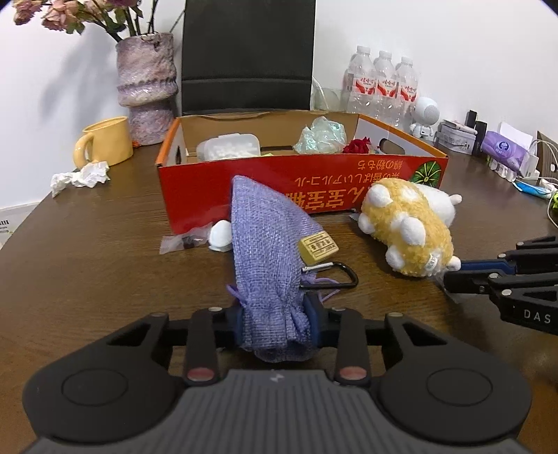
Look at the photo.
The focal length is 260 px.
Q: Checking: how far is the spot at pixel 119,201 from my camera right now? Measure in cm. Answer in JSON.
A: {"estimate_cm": 28.8}
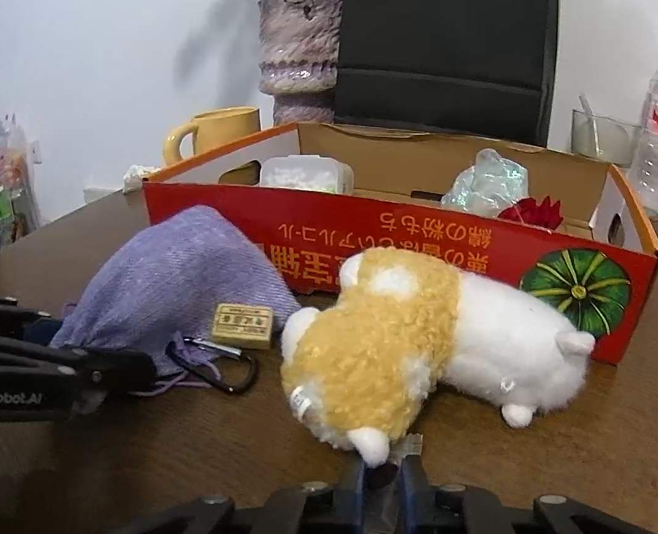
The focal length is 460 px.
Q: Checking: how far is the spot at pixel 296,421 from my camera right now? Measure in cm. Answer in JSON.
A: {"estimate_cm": 19.5}
